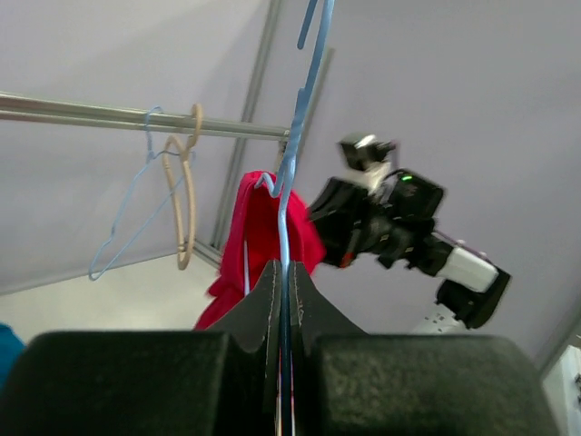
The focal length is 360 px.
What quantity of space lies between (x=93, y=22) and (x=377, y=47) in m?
0.636

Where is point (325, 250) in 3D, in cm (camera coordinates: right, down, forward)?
(3.9, 3.4, 41.2)

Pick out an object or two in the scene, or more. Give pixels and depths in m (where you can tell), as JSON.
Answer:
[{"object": "tan hanger", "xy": [186, 199]}, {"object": "rail", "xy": [119, 116], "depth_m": 0.537}, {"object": "shirt", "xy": [264, 232]}, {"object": "hanger wire", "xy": [290, 163]}]

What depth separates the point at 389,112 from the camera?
34.27 inches

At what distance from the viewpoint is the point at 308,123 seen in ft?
3.212

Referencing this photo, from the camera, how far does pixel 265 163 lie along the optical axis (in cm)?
117.0

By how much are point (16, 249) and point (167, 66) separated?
569 mm

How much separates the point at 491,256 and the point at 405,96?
42.4 centimetres

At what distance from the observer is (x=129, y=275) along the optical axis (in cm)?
101.2

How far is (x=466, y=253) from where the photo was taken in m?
0.552

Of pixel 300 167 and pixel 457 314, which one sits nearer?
pixel 457 314

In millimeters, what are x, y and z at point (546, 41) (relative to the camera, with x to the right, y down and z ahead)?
(497, -352, 685)

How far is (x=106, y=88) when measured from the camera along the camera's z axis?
2.648 ft

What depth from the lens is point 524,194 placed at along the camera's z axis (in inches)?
29.44

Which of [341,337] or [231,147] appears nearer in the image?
[341,337]

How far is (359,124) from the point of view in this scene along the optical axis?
0.921 metres

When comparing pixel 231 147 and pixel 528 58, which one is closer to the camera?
pixel 528 58

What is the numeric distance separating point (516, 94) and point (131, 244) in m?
1.066
